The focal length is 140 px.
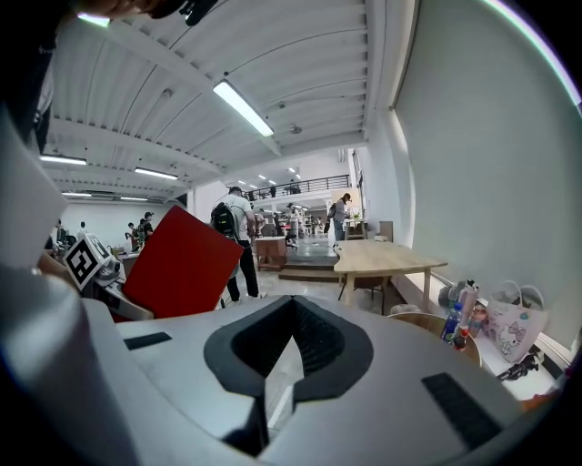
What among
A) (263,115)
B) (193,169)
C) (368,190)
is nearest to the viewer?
(263,115)

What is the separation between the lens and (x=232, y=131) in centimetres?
225.0

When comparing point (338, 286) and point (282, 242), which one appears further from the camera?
point (282, 242)

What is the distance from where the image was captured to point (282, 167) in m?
4.506

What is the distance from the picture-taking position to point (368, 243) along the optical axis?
164.3cm

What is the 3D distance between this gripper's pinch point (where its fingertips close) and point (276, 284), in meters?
2.502

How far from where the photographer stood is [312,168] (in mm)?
4909

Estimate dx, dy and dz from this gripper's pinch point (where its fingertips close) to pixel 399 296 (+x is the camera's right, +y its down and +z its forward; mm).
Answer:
(1386, 826, 1301)

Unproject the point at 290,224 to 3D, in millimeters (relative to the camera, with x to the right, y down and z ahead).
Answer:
(-58, -111, 4141)

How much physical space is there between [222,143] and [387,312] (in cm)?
406.7

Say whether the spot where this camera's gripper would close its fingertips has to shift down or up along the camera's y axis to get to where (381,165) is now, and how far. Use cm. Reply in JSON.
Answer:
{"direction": "up", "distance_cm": 106.0}

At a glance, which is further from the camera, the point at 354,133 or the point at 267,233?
the point at 267,233

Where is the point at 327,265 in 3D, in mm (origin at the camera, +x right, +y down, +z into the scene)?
(706, 745, 2658)

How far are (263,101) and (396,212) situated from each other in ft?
7.982

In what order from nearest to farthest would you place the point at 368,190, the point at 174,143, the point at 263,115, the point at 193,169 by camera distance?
the point at 263,115 < the point at 174,143 < the point at 368,190 < the point at 193,169

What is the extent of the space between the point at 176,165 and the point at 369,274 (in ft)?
15.645

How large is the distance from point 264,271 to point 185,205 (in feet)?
13.919

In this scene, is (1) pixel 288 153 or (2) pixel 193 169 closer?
(1) pixel 288 153

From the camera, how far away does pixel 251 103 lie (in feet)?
5.162

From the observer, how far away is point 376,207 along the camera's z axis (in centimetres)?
253.3

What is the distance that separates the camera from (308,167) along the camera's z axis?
16.166ft

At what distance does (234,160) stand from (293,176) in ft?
6.540

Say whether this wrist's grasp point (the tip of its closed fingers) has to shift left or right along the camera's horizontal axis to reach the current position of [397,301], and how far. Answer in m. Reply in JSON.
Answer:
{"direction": "right", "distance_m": 1.336}

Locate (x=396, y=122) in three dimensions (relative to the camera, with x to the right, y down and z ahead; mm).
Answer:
(1394, -1410, 1306)

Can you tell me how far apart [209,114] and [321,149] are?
227.1 cm

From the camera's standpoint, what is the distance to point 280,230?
3.750 m

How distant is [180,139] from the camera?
206.1 centimetres
